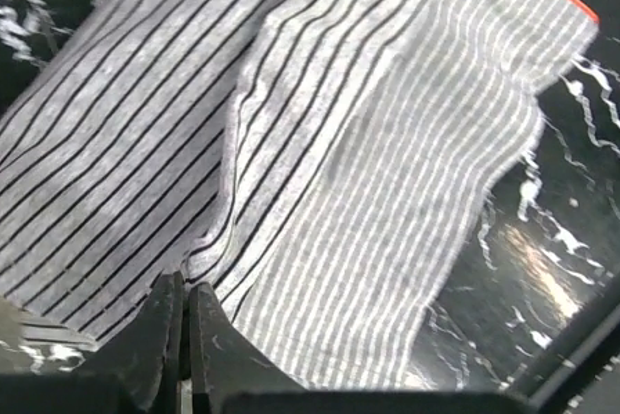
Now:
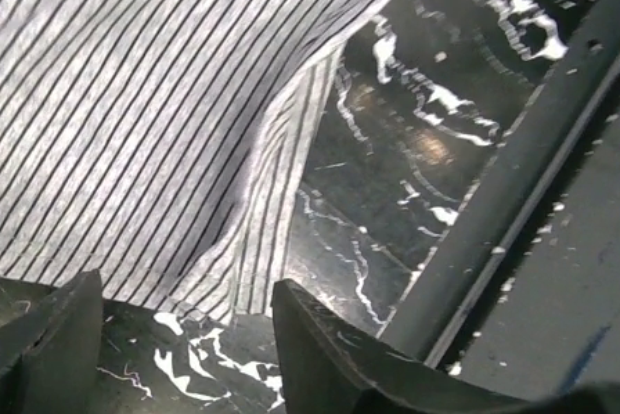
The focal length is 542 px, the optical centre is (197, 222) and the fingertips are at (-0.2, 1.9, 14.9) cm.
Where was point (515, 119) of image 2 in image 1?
[617, 264]
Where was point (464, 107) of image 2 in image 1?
[580, 249]
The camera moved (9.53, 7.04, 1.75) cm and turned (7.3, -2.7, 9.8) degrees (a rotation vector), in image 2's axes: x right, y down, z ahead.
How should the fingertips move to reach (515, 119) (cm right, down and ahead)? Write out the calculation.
Same point in image 1: (617, 264)
Lens distortion: small
Without the rotation = (617, 264) rotated by (-7.3, 2.7, -9.8) degrees = (671, 259)
Parallax in x = 671 - 515 = 156 px
Pixels from centre = 671 - 197 = 474 px
Depth = (focal length × move right - pixels from centre × move ahead) / parallax = (542 × 9.53 - 474 × 1.75) / 156 = (5165.26 - 829.5) / 156 = 4335.76 / 156 = 27.8 cm
Right of the camera ≈ 16.6 cm
Down from the camera ≈ -5.3 cm
Offset = (right, down, depth) - fingertips = (16.6, -5.3, 27.8) - (-0.2, 1.9, 14.9) = (16.8, -7.2, 12.9) cm
Would closing now pinch that exact spot? no
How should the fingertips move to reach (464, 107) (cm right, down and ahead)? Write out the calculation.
Same point in image 1: (580, 249)
Lens distortion: small
Without the rotation = (580, 249) rotated by (-7.3, 2.7, -9.8) degrees = (627, 250)
Parallax in x = 627 - 464 = 163 px
Pixels from centre = 627 - 197 = 430 px
Depth = (focal length × move right - pixels from centre × move ahead) / parallax = (542 × 9.53 - 430 × 1.75) / 163 = (5165.26 - 752.5) / 163 = 4412.76 / 163 = 27.1 cm
Right of the camera ≈ 13.5 cm
Down from the camera ≈ -5.8 cm
Offset = (right, down, depth) - fingertips = (13.5, -5.8, 27.1) - (-0.2, 1.9, 14.9) = (13.7, -7.7, 12.2) cm
Would closing now pinch that exact spot? no
